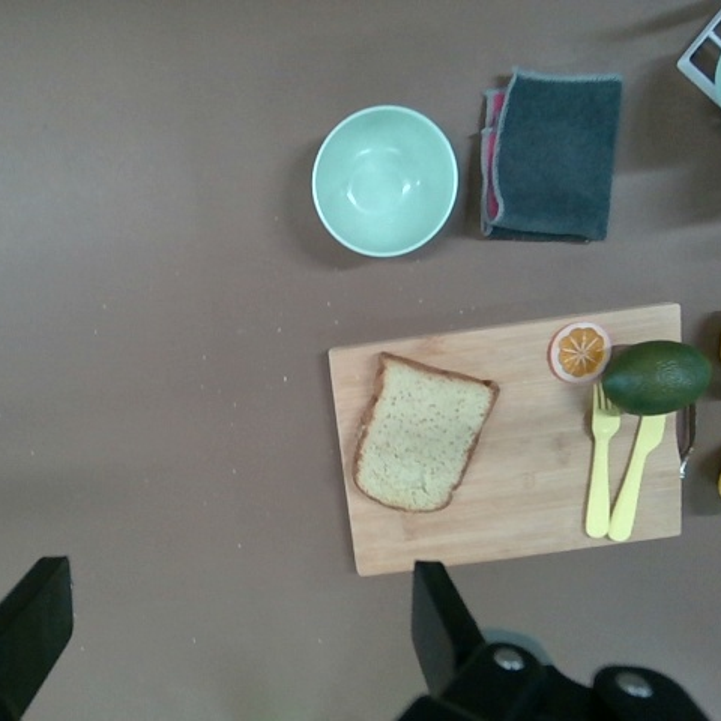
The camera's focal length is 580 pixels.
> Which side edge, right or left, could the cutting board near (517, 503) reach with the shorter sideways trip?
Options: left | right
right
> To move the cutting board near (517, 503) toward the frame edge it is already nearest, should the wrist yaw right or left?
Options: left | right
left
